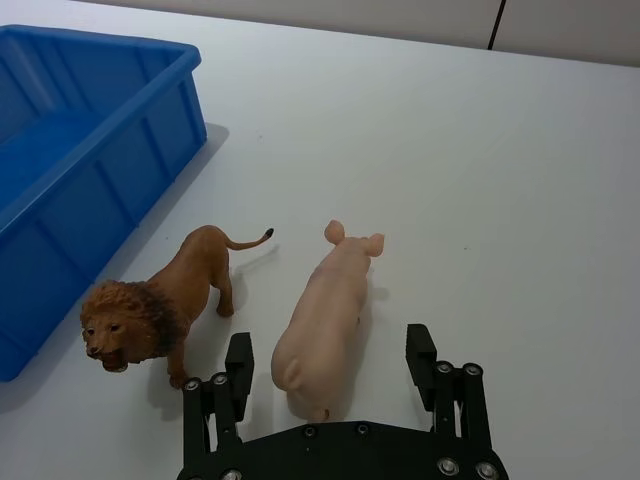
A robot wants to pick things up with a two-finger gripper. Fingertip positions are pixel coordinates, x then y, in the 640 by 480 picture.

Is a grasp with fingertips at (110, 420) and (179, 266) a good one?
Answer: No

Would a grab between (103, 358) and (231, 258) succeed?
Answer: No

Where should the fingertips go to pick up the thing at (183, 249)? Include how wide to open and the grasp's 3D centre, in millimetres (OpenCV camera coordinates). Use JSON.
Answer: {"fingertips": [[150, 260], [234, 306]], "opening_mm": 53, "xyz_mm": [-60, 20, 186]}

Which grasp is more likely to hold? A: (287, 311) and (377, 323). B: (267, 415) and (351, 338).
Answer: A

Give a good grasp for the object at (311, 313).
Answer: [[286, 304], [382, 327]]

